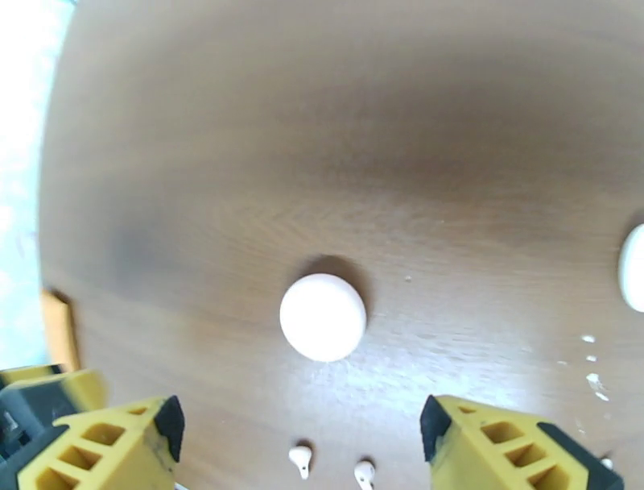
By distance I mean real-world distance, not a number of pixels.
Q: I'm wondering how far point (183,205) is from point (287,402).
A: It comes to 6.3 inches.
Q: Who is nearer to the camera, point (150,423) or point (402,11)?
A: Point (150,423) sits closer.
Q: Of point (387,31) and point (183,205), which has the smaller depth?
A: It's point (387,31).
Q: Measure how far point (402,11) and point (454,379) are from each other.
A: Roughly 8.8 inches.
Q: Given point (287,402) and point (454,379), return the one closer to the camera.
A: I'd say point (454,379).
